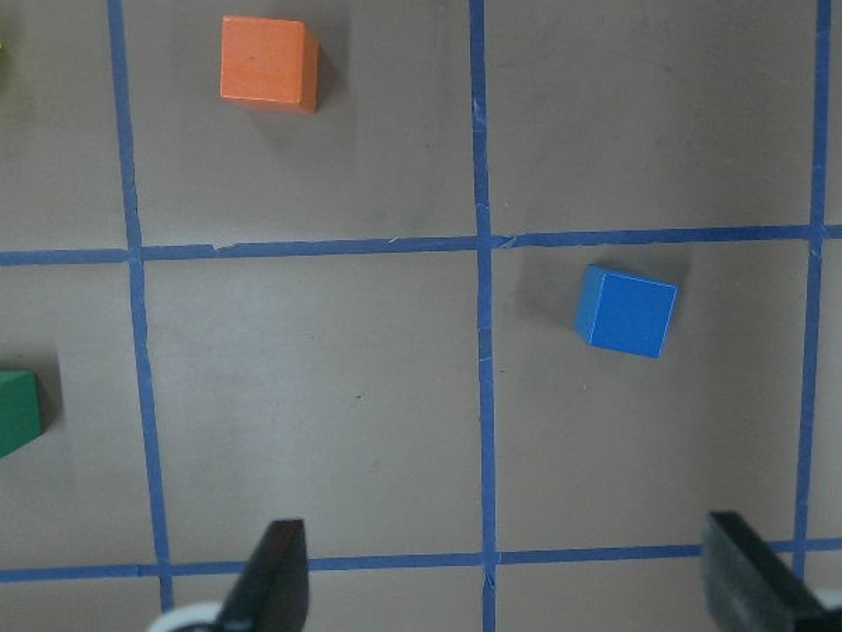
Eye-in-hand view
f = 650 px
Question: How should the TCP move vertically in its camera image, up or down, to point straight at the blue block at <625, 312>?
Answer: up

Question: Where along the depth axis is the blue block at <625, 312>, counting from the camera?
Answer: 41.9 centimetres

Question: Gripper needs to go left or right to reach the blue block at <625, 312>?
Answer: right

